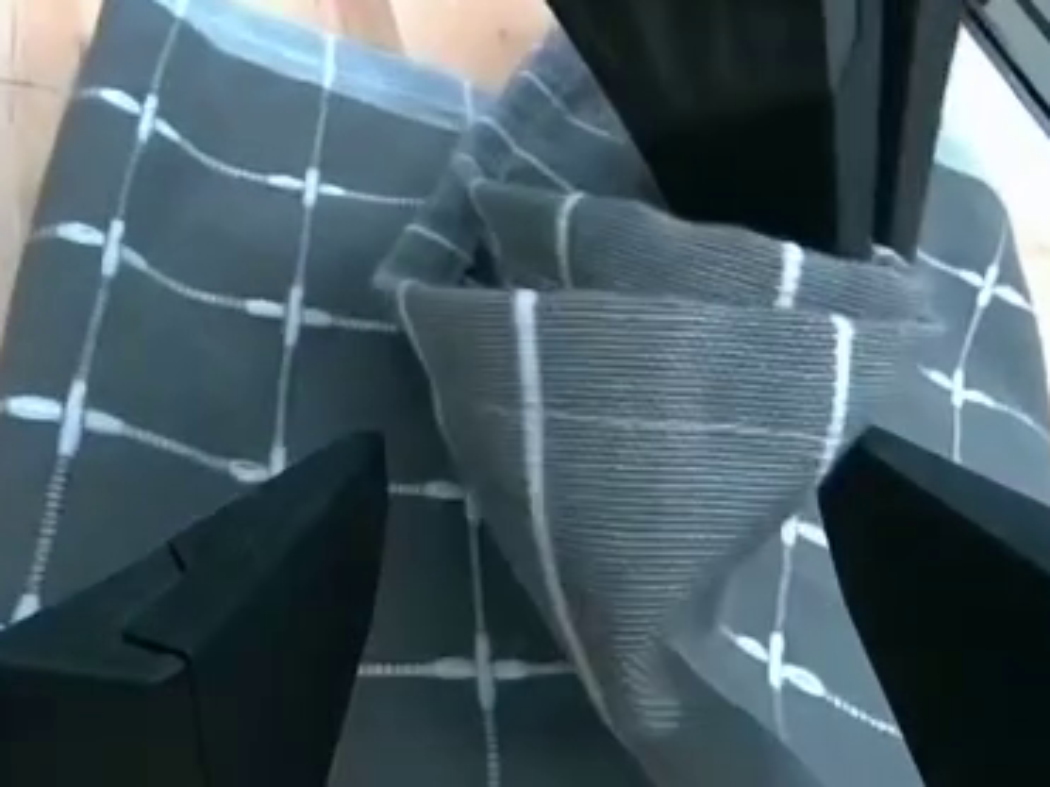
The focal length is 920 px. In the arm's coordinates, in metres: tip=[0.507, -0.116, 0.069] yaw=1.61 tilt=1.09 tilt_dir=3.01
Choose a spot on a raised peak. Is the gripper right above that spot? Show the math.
Raised peak: pixel (652, 329)
Spot straight below the gripper: (601, 470)
Offset right in the picture ≈ -0.002 m
Offset up in the picture ≈ 0.005 m
Picture right, in the arm's axes = (cos(yaw), sin(yaw)) = (cos(1.61), sin(1.61)) = (-0.039, 0.999)
Picture up, in the arm's axes = (-sin(yaw), cos(yaw)) = (-0.999, -0.039)
Move = offset right × picture right + offset up × picture up = -0.002 × (-0.039, 0.999) + 0.005 × (-0.999, -0.039) = (-0.005, -0.002) m
Goal = tip + move = (0.507, -0.116) + (-0.005, -0.002) = (0.502, -0.118) m
Distance to move = √((-0.005)² + (-0.002)²) = 0.005 m
Lined up (within 0.02 m)? 0.005 < 0.02, so yes
